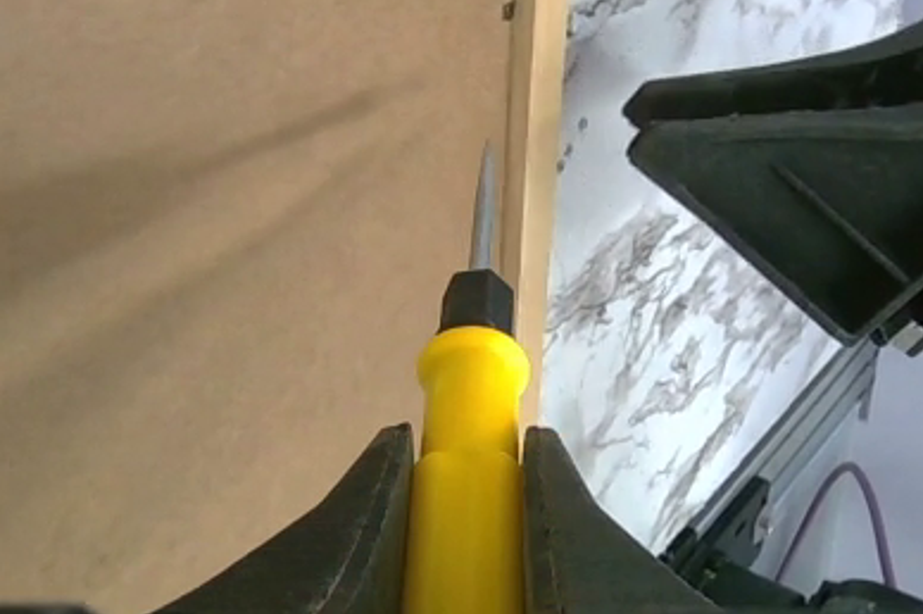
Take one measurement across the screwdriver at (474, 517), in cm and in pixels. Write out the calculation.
Real span ≈ 1.2 cm
Edge pixels: (409, 517), (521, 517)
Span in the image = 521 - 409 = 112 px
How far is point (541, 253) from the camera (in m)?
0.28
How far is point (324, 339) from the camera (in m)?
0.23
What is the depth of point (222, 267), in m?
0.20
